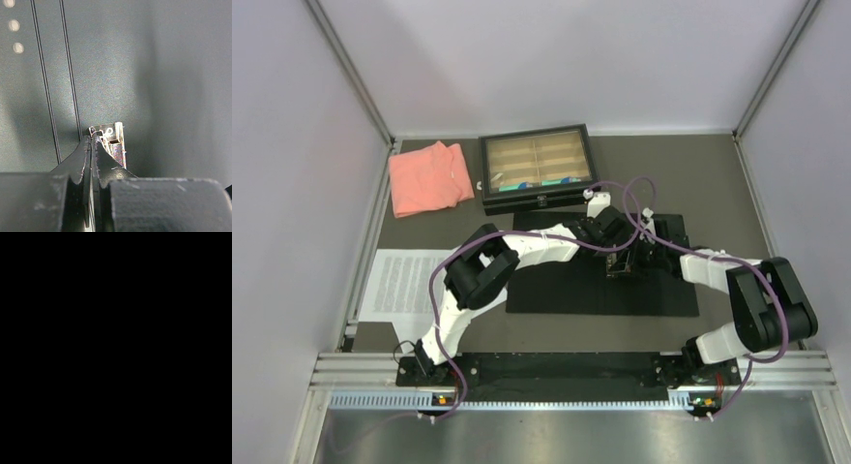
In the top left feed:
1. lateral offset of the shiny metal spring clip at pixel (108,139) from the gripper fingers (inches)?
0.6 inches right
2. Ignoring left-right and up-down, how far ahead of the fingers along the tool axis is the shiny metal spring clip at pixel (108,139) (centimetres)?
0.6 centimetres
